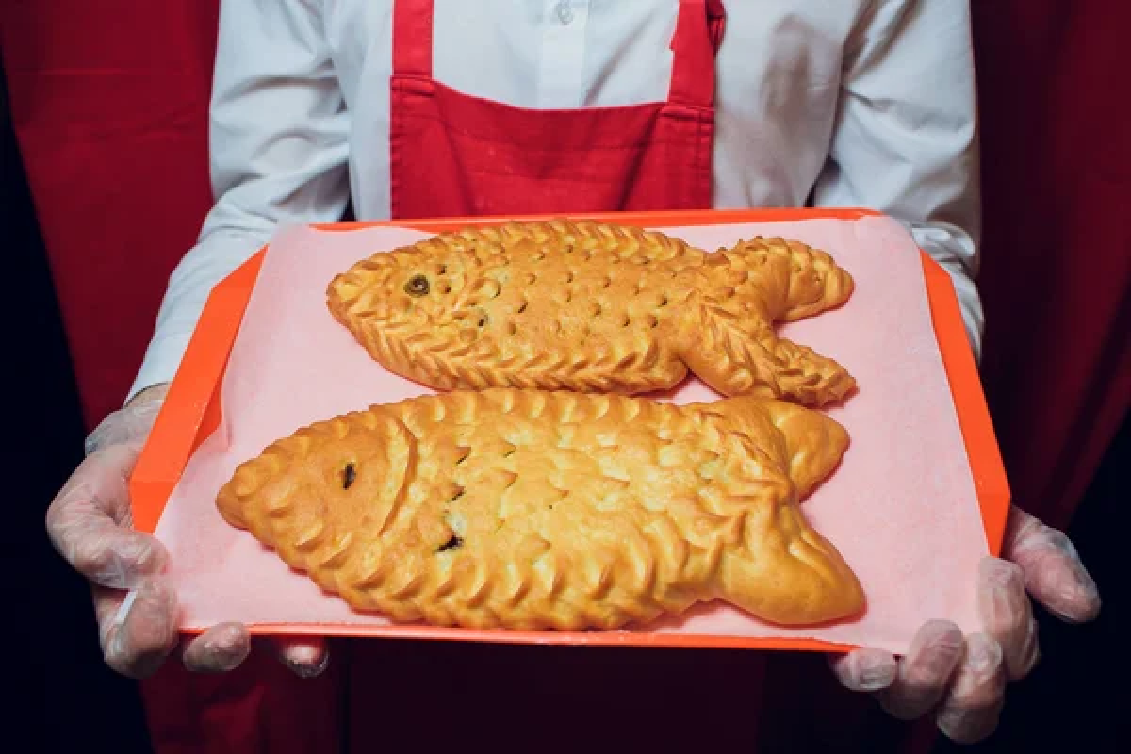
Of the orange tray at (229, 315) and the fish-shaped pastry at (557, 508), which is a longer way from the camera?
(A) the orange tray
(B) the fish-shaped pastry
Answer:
A
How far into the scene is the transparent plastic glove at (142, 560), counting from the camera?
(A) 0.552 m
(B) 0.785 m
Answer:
B
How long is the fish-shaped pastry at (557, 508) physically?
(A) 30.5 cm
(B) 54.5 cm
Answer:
A
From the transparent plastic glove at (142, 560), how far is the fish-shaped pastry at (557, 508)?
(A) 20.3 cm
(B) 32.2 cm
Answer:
A
